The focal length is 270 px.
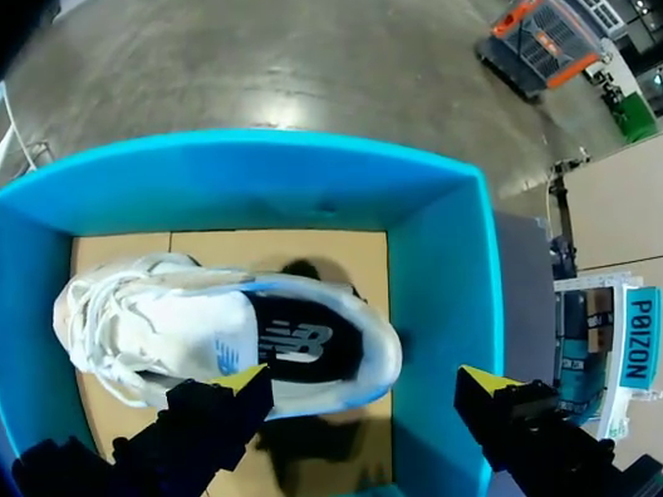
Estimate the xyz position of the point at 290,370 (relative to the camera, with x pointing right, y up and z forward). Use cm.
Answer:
(-3.2, -8.8, 17.6)

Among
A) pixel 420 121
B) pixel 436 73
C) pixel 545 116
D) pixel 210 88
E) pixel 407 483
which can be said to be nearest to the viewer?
pixel 407 483

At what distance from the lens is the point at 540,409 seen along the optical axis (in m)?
0.05

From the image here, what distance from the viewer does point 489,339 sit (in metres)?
0.12

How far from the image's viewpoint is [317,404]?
132mm

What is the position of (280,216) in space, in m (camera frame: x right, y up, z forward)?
(-0.040, 0.026, 0.206)

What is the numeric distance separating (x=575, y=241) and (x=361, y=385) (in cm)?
212.6

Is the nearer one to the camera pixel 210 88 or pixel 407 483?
pixel 407 483

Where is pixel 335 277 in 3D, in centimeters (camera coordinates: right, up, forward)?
(0.4, -2.7, 24.1)

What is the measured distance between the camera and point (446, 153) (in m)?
1.34

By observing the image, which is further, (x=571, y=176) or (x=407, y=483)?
(x=571, y=176)

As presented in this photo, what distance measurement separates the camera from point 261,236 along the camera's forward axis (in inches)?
9.22

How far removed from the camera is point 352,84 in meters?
1.30

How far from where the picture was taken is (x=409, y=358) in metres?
0.20

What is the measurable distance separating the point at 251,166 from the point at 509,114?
2408 mm

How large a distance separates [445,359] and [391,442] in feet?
0.46

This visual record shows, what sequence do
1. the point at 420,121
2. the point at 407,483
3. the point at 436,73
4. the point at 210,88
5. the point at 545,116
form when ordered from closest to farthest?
1. the point at 407,483
2. the point at 210,88
3. the point at 420,121
4. the point at 436,73
5. the point at 545,116

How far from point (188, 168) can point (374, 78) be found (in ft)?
5.28

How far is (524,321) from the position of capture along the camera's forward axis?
29.1cm

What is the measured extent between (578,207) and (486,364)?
216.0 cm

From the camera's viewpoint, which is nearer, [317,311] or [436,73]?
[317,311]

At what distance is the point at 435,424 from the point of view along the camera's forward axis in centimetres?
15.6

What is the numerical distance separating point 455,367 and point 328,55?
173.9cm
